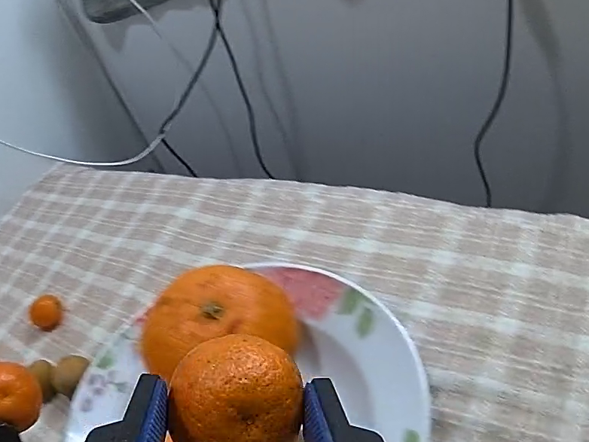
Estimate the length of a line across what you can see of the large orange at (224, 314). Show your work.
Real size ≈ 7.0 cm
Edges: (141, 332), (289, 301)
Size in the image = √((289 − 141)² + (332 − 301)²) = 151 px
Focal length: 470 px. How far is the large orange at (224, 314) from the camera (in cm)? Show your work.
Depth = focal length × real size / size in the image = 470 × 7.0 / 151 = 21.8 cm
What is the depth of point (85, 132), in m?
0.58
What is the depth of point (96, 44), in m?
0.54
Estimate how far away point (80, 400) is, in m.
0.24
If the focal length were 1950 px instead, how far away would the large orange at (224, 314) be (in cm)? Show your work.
Depth = focal length × real size / size in the image = 1950 × 7.0 / 151 = 90.4 cm
